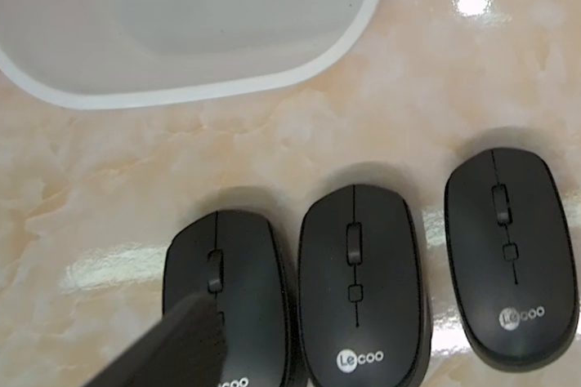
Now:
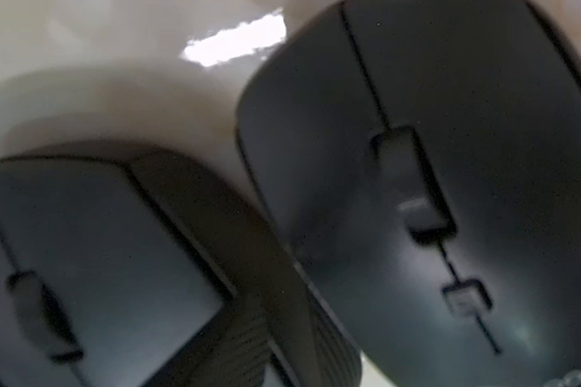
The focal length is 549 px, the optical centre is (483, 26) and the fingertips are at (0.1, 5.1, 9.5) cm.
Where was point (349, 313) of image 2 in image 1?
[460, 261]
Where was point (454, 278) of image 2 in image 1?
[507, 241]
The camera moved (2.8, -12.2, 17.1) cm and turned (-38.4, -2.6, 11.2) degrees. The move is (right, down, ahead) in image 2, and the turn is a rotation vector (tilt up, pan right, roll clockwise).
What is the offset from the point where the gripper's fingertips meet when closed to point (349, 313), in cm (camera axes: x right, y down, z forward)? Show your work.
Same point in image 1: (460, 261)
Lens distortion: small
Without the rotation = (460, 261) rotated by (38.4, 2.6, -11.2) degrees = (494, -124)
Shift in y = -124 - 313 = -437 px
Pixels from centre = -124 - 26 = -150 px
Depth = (focal length * move down - pixels from centre * move ahead) / shift = (549 * (-12.2) - (-150) * 17.1) / (-437) = (-6697.8 - (-2565)) / (-437) = -4132.8 / (-437) = 9.5 cm
Right of the camera: about -2.3 cm
Down from the camera: about 4.6 cm
From the fingertips = (right, down, depth) - fingertips = (-2.3, 4.6, 9.5) - (0.1, 5.1, 9.5) = (-2.4, -0.5, 0.0) cm
Would the fingertips close on that exact spot? maybe
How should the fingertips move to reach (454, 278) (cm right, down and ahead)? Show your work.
Same point in image 1: (507, 241)
Lens distortion: small
Without the rotation = (507, 241) rotated by (38.4, 2.6, -11.2) degrees = (536, -151)
Shift in y = -151 - 278 = -429 px
Pixels from centre = -151 - 26 = -177 px
Depth = (focal length * move down - pixels from centre * move ahead) / shift = (549 * (-12.2) - (-177) * 17.1) / (-429) = (-6697.8 - (-3026.7)) / (-429) = -3671.1 / (-429) = 8.6 cm
Right of the camera: about -0.4 cm
Down from the camera: about 3.7 cm
From the fingertips = (right, down, depth) - fingertips = (-0.4, 3.7, 8.6) - (0.1, 5.1, 9.5) = (-0.5, -1.4, -0.9) cm
Would the fingertips close on that exact spot? maybe
